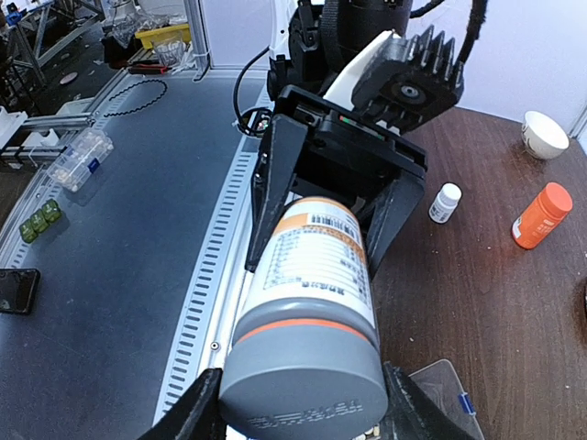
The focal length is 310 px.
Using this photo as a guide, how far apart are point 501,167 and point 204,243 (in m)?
0.543

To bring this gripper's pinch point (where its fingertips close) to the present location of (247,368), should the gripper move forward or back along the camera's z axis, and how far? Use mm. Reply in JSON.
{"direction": "back", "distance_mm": 19}

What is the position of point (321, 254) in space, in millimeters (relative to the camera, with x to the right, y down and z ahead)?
(8, 13, 110)

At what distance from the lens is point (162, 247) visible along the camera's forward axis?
0.410m

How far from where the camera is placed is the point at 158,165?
49.9 centimetres

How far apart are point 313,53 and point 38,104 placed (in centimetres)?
322.8

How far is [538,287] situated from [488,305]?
4.29 inches

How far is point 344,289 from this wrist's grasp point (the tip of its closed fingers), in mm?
35

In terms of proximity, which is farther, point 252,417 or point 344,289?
point 344,289

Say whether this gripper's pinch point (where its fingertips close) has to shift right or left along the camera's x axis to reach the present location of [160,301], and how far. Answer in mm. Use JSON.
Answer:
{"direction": "left", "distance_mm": 178}

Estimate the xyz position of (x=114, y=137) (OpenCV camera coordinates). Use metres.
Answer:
(-0.378, -0.165, 0.549)

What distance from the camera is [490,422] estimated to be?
0.890 ft

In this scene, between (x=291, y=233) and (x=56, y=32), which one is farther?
(x=56, y=32)

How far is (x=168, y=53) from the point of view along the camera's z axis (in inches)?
27.63

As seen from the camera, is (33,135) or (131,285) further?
(33,135)

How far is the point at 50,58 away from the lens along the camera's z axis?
2406mm

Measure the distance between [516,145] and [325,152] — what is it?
604 millimetres

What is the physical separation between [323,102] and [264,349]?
0.466 ft

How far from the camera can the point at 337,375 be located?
70 millimetres

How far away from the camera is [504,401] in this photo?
11.17 inches

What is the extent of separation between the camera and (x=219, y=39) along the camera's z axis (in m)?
0.626

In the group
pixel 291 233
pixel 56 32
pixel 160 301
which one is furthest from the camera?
pixel 56 32

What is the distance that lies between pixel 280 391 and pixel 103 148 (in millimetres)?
592

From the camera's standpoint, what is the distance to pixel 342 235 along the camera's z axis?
0.126 metres

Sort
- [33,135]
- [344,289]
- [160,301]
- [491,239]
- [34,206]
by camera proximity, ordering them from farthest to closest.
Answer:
[33,135], [34,206], [491,239], [160,301], [344,289]

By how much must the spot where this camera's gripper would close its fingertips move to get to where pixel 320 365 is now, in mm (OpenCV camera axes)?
(4, -19, -23)

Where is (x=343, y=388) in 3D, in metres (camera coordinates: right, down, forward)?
(0.012, 0.044, 0.072)
